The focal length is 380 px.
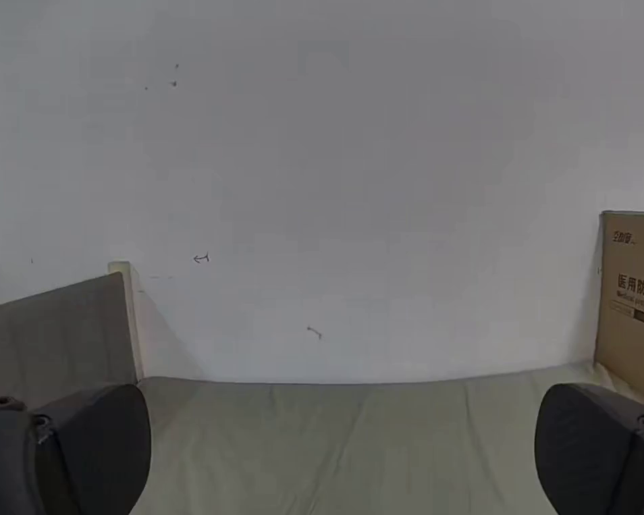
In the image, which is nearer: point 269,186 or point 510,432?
point 510,432

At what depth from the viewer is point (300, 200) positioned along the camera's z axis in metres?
1.073

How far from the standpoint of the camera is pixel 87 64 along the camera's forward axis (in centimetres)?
105.5

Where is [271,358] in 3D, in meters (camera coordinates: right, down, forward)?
(-0.155, 0.306, 1.137)

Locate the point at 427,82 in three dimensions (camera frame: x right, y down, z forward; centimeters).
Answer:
(30.4, -50.1, 99.8)

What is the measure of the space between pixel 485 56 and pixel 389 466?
1.116 metres

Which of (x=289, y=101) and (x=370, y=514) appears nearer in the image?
(x=370, y=514)

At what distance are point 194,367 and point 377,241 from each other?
69.5 centimetres

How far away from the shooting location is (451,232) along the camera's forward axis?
105.0cm

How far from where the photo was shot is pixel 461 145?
1015 millimetres

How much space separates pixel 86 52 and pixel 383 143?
107.9 centimetres

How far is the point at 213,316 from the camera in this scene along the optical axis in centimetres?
113.7

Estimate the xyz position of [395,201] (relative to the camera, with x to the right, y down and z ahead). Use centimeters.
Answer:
(20.7, -15.6, 105.2)

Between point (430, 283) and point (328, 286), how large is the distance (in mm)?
293

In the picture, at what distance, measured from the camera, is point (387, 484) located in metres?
0.649

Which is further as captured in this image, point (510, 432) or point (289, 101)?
point (289, 101)

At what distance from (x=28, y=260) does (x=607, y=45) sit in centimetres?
219.4

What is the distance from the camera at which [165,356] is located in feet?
3.828

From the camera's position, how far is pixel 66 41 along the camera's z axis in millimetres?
1045

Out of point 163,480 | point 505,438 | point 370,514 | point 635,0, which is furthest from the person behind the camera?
point 635,0

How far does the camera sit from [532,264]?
1042 mm

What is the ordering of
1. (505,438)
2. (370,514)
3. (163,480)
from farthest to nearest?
(505,438)
(163,480)
(370,514)

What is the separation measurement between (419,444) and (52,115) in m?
1.510
